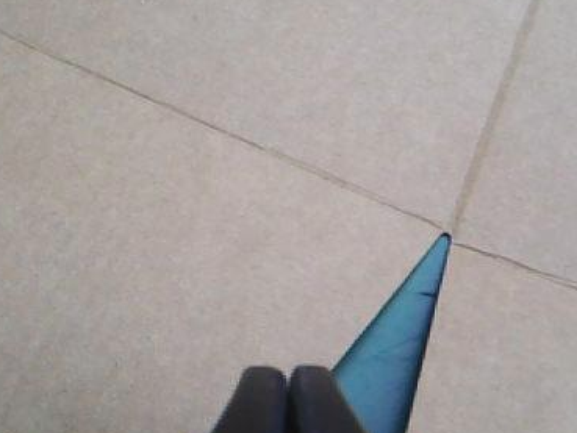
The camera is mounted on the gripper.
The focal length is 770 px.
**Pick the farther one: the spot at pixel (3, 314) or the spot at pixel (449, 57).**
The spot at pixel (449, 57).

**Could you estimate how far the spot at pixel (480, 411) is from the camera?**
202 millimetres.

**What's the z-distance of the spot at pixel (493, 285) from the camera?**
215 millimetres.

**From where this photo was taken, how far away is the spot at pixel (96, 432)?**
189 millimetres.

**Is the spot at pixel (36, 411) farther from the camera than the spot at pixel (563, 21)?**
No.

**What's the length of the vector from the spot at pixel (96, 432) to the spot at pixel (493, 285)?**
112 millimetres.

